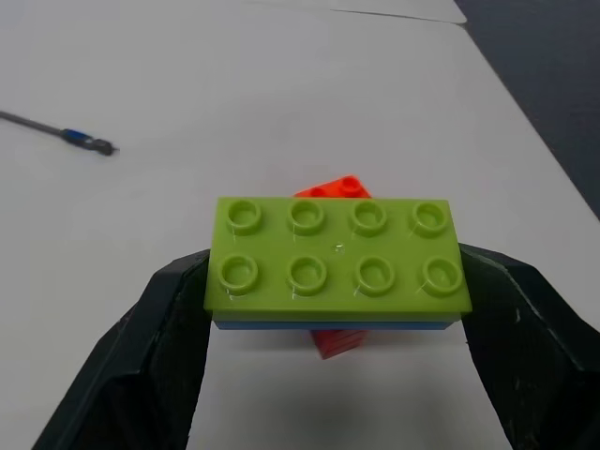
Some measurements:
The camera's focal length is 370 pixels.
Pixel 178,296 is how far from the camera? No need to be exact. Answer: Approximately 7 cm.
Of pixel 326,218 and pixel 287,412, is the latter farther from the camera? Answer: Yes.
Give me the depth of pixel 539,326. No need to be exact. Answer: Approximately 6 cm.
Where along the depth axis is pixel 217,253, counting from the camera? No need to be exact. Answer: Approximately 9 cm.
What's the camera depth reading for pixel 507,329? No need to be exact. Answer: Approximately 7 cm.
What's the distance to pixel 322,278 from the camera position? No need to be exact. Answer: Approximately 8 cm.
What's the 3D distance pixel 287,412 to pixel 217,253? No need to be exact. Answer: Approximately 7 cm.
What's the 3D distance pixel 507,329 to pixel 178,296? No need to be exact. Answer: Approximately 6 cm.
